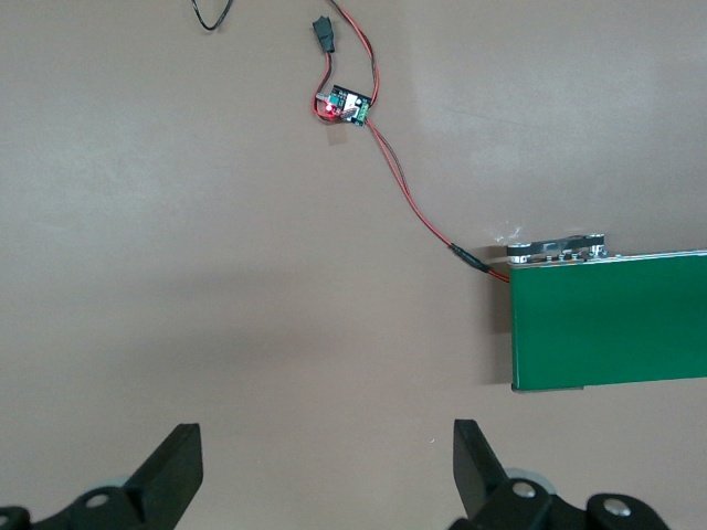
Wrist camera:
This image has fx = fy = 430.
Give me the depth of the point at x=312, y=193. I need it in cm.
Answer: The camera is 54.5 centimeters from the point at x=312, y=193.
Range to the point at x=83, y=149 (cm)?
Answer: 54.4 centimeters from the camera.
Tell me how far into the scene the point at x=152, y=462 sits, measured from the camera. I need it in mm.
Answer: About 122 millimeters from the camera.
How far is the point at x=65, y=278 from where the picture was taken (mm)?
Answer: Approximately 575 millimeters.
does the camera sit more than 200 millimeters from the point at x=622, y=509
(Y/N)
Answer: N.
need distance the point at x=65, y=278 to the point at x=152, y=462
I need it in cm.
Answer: 56.7 centimeters or so.
